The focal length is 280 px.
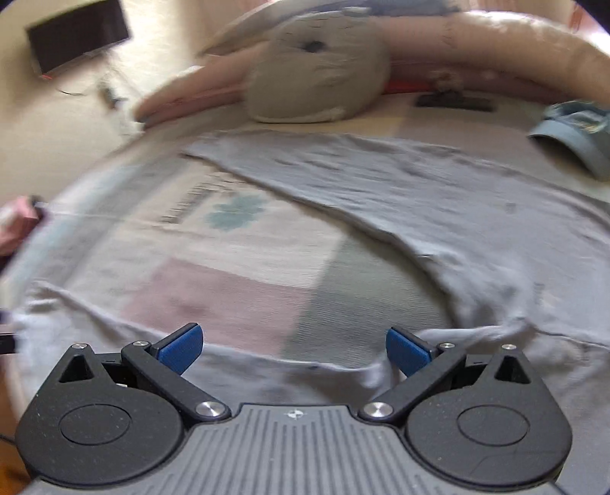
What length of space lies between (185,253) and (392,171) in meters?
0.240

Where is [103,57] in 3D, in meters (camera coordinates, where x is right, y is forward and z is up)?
(-1.253, 1.162, 1.338)

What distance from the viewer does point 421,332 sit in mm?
150

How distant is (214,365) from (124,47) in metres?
2.192

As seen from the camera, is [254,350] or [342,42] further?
[342,42]

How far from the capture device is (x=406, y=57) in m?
0.469

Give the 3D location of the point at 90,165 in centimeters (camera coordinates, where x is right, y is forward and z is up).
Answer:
(-127.5, 136.2, 60.5)

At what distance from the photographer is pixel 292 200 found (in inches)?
11.89

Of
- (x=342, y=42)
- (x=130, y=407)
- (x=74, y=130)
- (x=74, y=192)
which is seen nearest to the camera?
(x=130, y=407)

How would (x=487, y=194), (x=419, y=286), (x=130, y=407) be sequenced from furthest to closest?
(x=487, y=194) → (x=419, y=286) → (x=130, y=407)

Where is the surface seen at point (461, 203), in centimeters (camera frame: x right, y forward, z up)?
(15.1, 22.3, 5.3)

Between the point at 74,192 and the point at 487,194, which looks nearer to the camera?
the point at 487,194

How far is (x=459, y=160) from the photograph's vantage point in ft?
0.894

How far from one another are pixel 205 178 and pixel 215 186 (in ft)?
0.158

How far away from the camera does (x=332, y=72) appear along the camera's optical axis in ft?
1.400

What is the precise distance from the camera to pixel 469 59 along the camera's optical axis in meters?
0.409

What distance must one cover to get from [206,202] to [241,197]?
0.052m

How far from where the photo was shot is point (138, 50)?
136.6 cm

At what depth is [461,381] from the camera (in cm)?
7.6

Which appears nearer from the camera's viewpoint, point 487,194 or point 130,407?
point 130,407

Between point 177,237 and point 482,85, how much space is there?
2.264 feet

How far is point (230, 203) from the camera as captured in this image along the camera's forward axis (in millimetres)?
339

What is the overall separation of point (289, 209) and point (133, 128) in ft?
6.163
